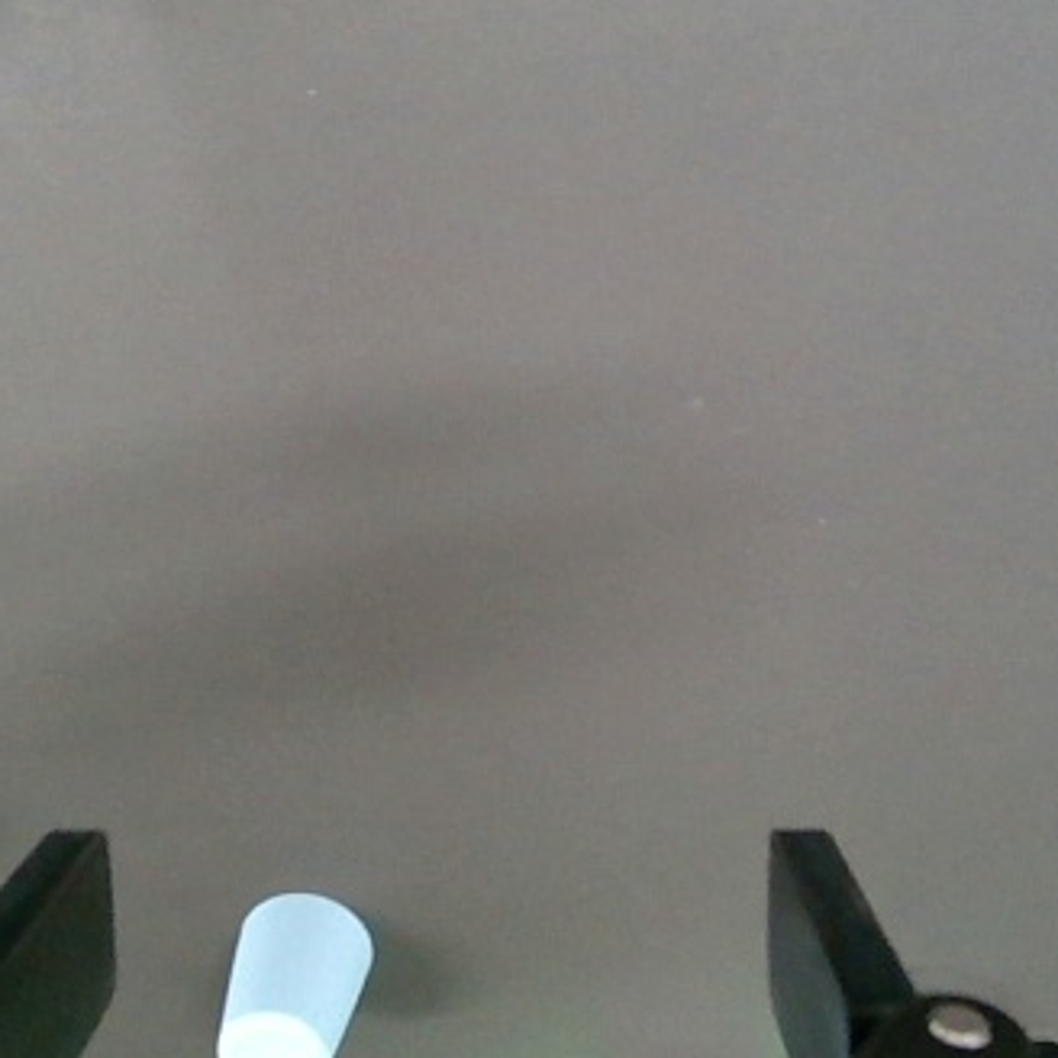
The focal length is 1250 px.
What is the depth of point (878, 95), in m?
0.542
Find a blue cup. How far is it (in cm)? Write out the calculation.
Location: (291, 995)
Edge pixels: (231, 978), (353, 1018)
Apparent span = sqrt((353 - 231)^2 + (1018 - 978)^2) = 128 px
Actual span: about 6.8 cm
Depth = focal length * actual span / apparent span = 1250 * 6.8 / 128 = 66.4 cm
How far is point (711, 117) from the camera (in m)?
0.550
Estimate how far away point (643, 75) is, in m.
0.545
